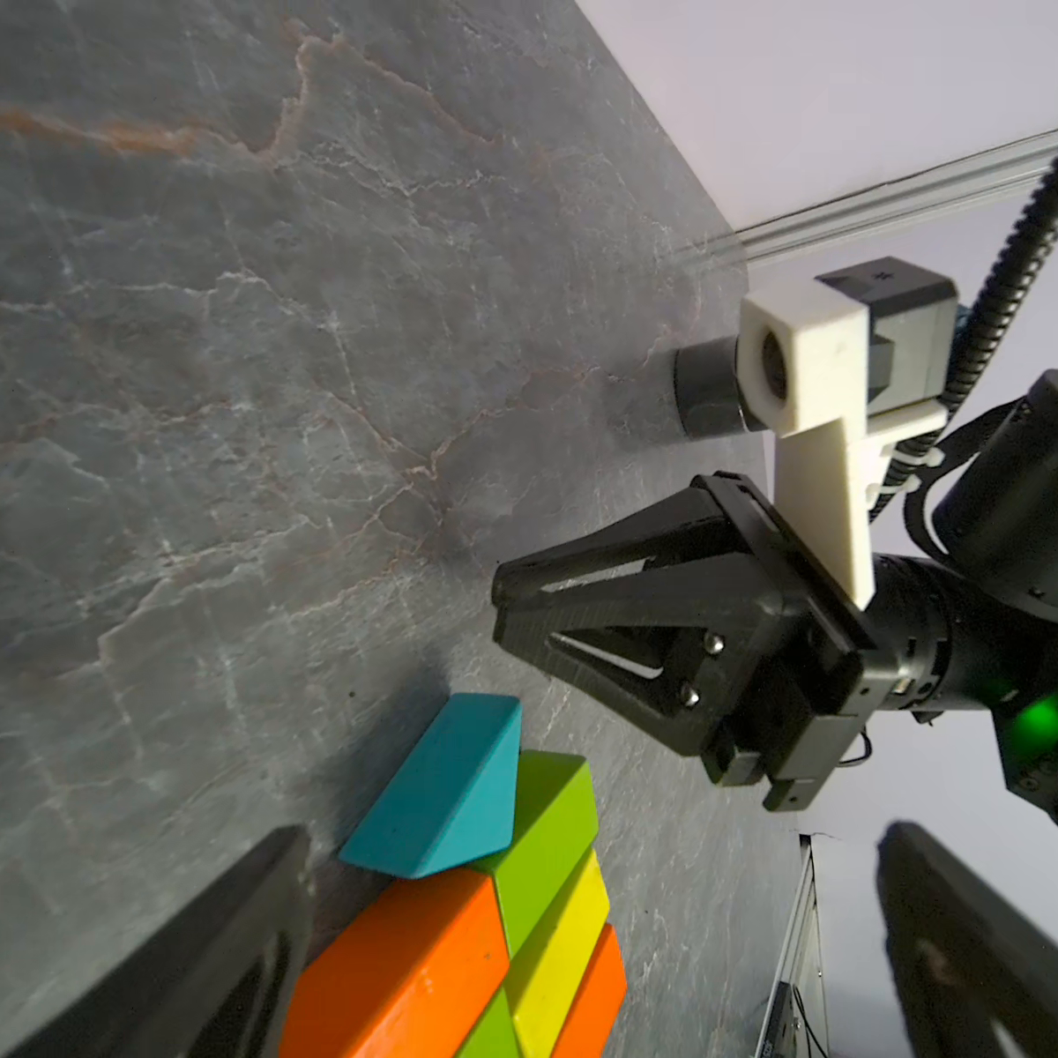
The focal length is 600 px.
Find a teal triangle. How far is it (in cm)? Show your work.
Location: (443, 817)
Endpoints: (404, 762), (512, 838)
Span in the image = sqrt((512 - 404)^2 + (838 - 762)^2) = 132 px
Actual span: about 3.9 cm
Depth = focal length * actual span / span in the image = 600 * 3.9 / 132 = 17.7 cm
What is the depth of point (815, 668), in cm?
15.9
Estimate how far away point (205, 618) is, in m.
0.136
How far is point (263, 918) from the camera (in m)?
0.081
